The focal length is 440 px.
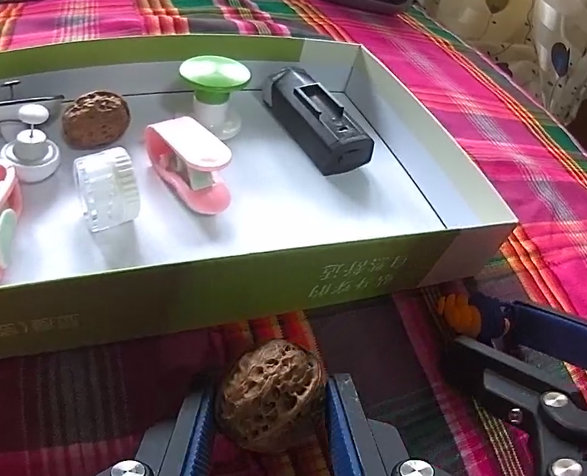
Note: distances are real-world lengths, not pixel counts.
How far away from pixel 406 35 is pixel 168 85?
0.923ft

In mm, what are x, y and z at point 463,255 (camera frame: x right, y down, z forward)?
(65, 6, 161)

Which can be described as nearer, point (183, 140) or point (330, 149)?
point (183, 140)

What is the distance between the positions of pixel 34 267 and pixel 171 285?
0.203 feet

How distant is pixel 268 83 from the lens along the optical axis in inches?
9.07

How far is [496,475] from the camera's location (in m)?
0.124

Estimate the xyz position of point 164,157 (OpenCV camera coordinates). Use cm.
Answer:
(-5.2, -3.3, 17.1)

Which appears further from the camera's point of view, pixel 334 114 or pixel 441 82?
pixel 441 82

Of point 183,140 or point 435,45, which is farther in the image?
point 435,45

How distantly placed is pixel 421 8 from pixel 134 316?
0.555 meters

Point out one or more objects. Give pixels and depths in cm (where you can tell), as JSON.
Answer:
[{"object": "clear round case", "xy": [104, 189]}, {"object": "green-topped white stand", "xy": [214, 84], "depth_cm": 18.0}, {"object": "brown walnut", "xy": [270, 407], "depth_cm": 10.3}, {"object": "green box", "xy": [140, 311], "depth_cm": 11.6}]

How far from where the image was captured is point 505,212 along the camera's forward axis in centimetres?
16.4

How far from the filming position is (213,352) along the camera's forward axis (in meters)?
0.132

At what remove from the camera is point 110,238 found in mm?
150

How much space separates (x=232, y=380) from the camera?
10.7 centimetres

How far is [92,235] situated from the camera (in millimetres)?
149

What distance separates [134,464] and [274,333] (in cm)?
7.3

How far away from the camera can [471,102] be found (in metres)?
0.318
